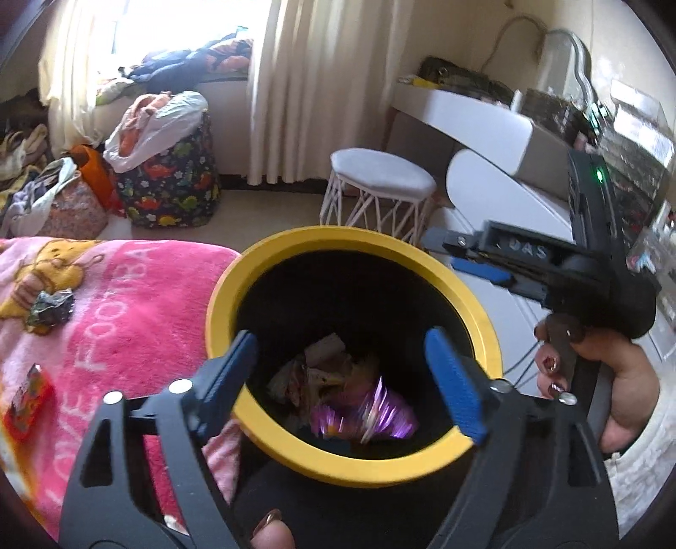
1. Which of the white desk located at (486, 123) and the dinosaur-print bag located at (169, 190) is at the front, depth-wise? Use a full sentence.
In this photo, of the white desk located at (486, 123) and the dinosaur-print bag located at (169, 190), the one closer to the camera is the white desk.
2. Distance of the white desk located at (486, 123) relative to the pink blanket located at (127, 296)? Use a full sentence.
The Euclidean distance from the pink blanket located at (127, 296) to the white desk located at (486, 123) measures 78.2 centimetres.
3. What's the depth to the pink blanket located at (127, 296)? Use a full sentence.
Looking through the camera, the pink blanket located at (127, 296) is about 21.2 centimetres away.
